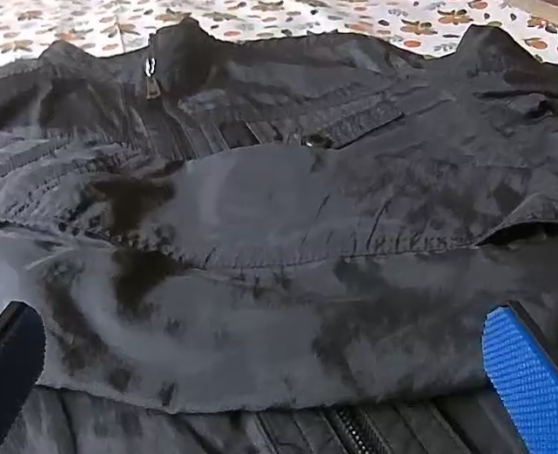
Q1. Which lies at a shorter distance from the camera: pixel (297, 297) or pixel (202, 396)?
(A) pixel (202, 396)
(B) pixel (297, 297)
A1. A

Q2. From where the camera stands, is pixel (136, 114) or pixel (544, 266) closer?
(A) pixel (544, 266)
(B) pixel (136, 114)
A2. A

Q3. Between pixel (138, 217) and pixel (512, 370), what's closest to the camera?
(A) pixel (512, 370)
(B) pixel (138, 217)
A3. A

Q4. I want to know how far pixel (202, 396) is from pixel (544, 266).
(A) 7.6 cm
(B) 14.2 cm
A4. B

